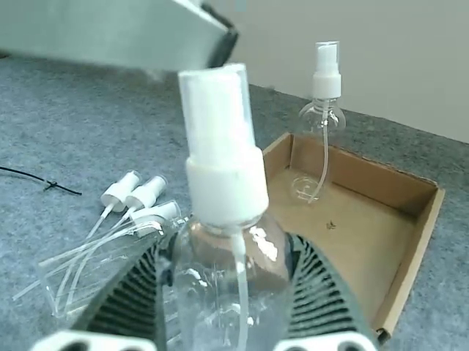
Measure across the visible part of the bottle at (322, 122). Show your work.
Real size ≈ 3.9 cm
Endpoints: (299, 116), (344, 128)
Apparent size = √((344 - 299)² + (128 - 116)²) = 47 px
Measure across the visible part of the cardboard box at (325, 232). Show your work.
Real size ≈ 12.7 cm
Endpoints: (272, 214), (418, 266)
Apparent size = √((418 - 272)² + (266 - 214)²) = 155 px
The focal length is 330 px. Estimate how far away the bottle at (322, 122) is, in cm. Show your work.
Distance from the camera = focal length × real size / apparent size = 330 × 3.9 / 47 = 27.4 cm
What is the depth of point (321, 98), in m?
0.259
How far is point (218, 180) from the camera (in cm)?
9.3
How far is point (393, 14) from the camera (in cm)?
37.4
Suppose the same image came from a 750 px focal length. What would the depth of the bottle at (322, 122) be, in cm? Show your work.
Distance from the camera = focal length × real size / apparent size = 750 × 3.9 / 47 = 62.2 cm
